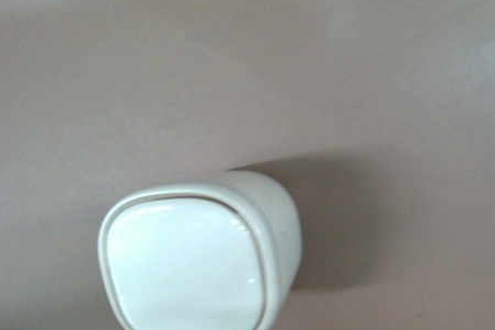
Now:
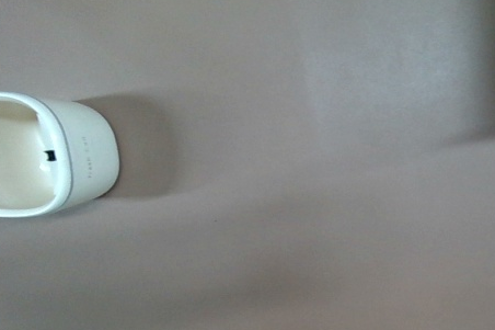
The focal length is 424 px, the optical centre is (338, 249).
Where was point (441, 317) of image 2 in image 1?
out of view
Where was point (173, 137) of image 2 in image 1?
[373, 209]
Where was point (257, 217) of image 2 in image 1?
[481, 311]
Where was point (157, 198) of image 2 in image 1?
[345, 288]
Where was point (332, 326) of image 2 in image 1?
out of view
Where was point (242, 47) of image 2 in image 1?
[482, 84]
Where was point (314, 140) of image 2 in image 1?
out of view
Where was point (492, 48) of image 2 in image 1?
out of view
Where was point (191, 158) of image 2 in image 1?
[396, 236]
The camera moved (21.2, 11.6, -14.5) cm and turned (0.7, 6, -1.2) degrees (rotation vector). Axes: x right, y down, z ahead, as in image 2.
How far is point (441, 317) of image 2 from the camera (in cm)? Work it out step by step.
In image 1: out of view, so can't triangulate
Depth ≈ 62.7 cm
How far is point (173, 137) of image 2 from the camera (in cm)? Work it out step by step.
In image 1: (373, 209)
Lens distortion: small
Without the rotation = (373, 209) rotated by (-0.7, -6, 1.2) degrees = (329, 215)
Parallax in x = 329 - 173 = 156 px
Pixels from centre = 329 - 338 = -9 px
Depth = (focal length * move right - pixels from centre * move ahead) / parallax = (424 * 21.2 - (-9) * (-14.5)) / 156 = (8988.8 - 130.5) / 156 = 8858.3 / 156 = 56.8 cm
